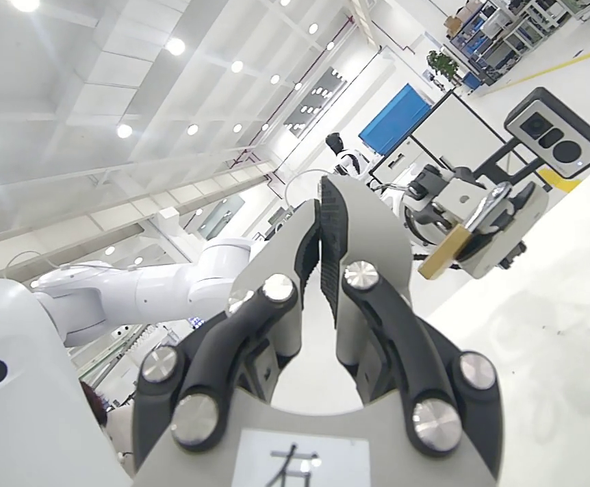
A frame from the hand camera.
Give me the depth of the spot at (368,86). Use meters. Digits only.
5.913

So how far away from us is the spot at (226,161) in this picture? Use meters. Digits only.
6.891

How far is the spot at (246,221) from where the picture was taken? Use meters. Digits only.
6.570

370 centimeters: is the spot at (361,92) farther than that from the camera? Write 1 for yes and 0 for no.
1

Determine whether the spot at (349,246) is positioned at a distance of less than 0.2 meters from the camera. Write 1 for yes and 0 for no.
1

